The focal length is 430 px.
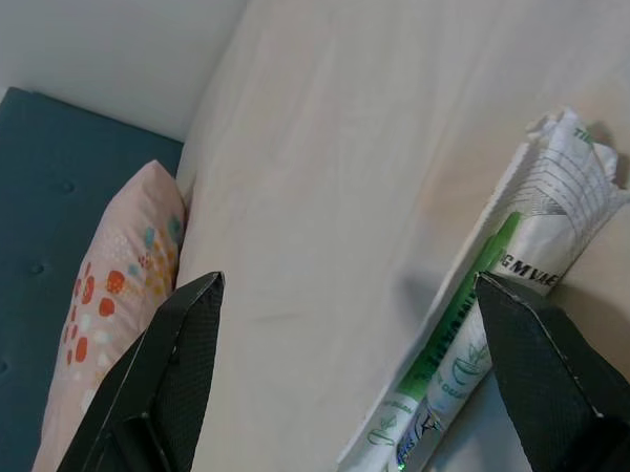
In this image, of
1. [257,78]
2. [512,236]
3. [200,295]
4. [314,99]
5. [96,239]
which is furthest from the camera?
[96,239]

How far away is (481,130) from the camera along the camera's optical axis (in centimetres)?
15.2

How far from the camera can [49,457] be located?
2.282ft

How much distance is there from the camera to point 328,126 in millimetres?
302

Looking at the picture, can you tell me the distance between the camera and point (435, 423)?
0.13m

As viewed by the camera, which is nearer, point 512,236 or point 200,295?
point 200,295

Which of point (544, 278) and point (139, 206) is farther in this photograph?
point (139, 206)

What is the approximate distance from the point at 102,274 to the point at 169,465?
0.76m

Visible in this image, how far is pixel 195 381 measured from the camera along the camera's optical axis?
86 mm

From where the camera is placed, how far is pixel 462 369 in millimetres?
121

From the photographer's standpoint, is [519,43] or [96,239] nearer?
[519,43]

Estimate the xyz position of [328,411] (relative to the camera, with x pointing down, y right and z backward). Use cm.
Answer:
(8.2, 0.6, -19.9)

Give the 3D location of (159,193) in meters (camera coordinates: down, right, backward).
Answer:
(-0.080, -0.292, -0.797)

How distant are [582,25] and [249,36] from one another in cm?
77.0

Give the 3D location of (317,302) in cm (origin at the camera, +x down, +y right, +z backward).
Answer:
(3.7, 0.2, -23.8)

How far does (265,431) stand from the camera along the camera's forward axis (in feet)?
0.83

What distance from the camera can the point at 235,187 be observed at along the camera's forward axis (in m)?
0.56

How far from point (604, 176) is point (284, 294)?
0.21 meters

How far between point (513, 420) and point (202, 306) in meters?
0.07

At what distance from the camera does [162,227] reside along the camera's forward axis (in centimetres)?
77.4

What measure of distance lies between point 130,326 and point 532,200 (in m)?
0.71

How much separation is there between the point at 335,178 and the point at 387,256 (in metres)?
0.09

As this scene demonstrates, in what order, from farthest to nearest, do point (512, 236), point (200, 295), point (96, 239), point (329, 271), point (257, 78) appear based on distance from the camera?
point (96, 239)
point (257, 78)
point (329, 271)
point (512, 236)
point (200, 295)
